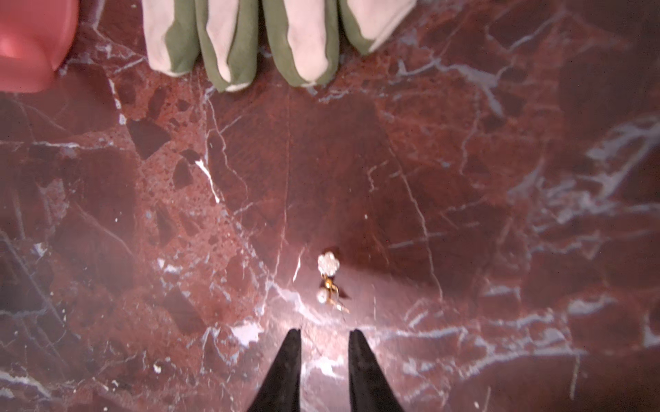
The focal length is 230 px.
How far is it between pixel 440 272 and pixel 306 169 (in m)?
0.086

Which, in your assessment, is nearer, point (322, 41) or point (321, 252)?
point (322, 41)

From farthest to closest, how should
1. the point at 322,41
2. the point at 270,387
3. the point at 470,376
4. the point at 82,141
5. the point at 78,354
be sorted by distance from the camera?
1. the point at 78,354
2. the point at 82,141
3. the point at 470,376
4. the point at 322,41
5. the point at 270,387

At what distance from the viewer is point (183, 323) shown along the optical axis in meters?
0.154

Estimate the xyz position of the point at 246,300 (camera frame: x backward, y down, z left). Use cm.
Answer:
(-14.3, 5.4, 4.7)

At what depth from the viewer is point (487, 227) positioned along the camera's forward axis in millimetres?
112

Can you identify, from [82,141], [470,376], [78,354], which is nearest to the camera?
[470,376]

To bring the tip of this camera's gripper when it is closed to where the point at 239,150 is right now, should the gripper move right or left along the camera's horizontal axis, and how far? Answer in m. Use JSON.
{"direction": "left", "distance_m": 0.048}

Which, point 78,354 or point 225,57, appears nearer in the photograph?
point 225,57

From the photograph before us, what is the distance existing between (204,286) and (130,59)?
0.139 m

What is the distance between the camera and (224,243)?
142 mm

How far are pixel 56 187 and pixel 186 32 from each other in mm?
146

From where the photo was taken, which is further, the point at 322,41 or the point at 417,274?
the point at 417,274

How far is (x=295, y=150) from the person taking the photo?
127 mm

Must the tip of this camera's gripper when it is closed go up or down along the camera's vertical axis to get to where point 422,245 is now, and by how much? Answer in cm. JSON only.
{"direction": "up", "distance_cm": 3.2}

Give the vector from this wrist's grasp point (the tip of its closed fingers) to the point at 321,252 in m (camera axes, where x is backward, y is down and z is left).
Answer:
(-0.035, -0.027, 0.001)

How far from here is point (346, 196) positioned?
4.89 inches

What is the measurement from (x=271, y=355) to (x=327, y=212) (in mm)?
91

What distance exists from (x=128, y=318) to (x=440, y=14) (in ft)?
0.835

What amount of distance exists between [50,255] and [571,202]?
1.069 feet

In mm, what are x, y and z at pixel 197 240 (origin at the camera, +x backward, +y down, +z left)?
(-146, 20, 79)

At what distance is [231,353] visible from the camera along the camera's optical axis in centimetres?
14.9

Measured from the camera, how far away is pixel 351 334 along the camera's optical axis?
90 millimetres

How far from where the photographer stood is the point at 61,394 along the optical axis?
187 mm

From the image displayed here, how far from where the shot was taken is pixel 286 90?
0.125 meters

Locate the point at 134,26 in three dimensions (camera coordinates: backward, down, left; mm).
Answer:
(-140, -102, 113)

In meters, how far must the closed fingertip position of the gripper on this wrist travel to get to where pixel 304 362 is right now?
0.058
